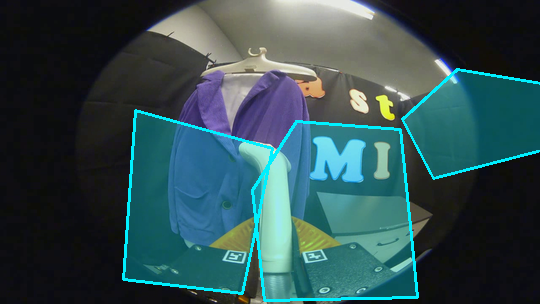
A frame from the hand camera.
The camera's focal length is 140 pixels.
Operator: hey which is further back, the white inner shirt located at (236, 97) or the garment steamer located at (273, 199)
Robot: the white inner shirt
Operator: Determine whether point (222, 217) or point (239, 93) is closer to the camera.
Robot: point (222, 217)
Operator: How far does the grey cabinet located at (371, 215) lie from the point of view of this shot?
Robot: 32.3 cm
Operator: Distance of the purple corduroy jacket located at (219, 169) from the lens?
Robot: 29.6 cm
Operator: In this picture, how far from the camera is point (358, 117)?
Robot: 79.7 cm
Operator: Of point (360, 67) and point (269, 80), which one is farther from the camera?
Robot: point (360, 67)
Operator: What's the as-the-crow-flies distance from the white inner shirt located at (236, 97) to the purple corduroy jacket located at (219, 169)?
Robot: 21.0 cm
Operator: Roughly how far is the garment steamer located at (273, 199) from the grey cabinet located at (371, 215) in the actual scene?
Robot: 41.0 cm
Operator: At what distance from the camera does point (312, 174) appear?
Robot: 78.0 cm
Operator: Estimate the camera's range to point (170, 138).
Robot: 71.1 cm
